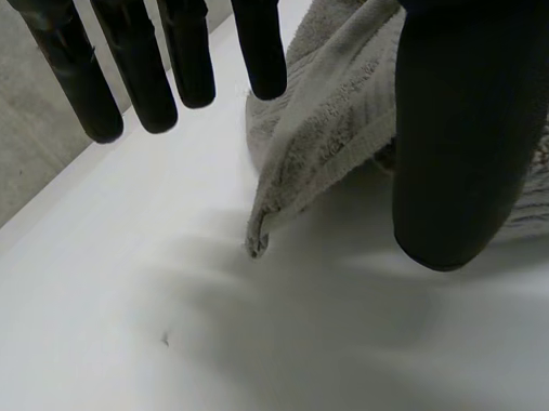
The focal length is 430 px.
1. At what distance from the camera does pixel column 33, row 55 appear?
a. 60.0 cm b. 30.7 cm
a
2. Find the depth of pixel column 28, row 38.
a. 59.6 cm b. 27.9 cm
a
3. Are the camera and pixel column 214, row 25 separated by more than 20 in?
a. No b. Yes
b
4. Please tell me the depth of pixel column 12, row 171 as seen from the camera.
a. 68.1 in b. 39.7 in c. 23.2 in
c
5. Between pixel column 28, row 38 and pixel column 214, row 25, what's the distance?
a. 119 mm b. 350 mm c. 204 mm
b
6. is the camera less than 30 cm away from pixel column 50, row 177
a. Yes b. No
b
